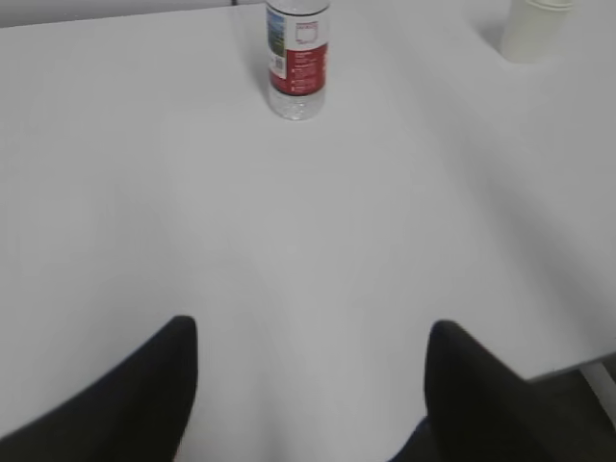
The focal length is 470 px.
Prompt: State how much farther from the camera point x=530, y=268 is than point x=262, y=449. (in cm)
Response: Approx. 9.1 cm

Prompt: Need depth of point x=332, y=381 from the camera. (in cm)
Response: Approx. 30.9 cm

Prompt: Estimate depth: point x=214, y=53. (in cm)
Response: Approx. 54.2 cm

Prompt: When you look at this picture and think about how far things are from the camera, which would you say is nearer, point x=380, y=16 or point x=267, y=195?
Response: Point x=267, y=195

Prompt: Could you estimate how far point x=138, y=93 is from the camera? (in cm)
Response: Approx. 48.9 cm

